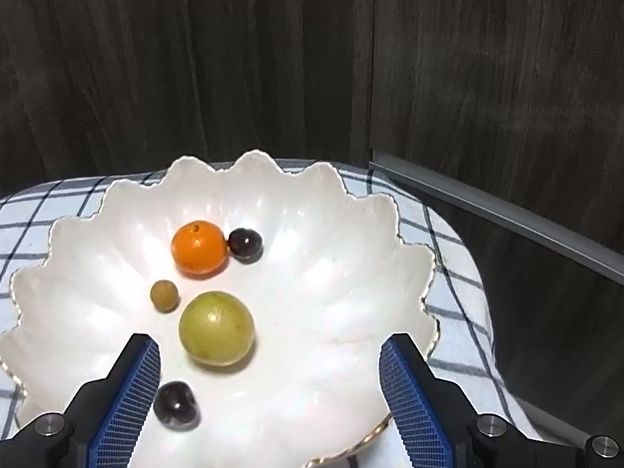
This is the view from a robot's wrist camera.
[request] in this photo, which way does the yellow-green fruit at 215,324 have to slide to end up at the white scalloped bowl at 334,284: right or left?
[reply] right
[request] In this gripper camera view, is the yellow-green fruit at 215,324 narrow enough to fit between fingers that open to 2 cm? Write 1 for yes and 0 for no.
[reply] 0
